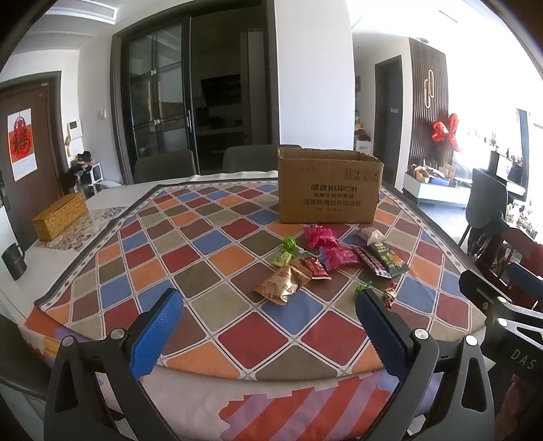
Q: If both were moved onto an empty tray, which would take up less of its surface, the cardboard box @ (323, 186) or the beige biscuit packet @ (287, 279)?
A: The beige biscuit packet
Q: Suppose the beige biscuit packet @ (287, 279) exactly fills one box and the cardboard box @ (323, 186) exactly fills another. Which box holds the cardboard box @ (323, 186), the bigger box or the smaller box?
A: The bigger box
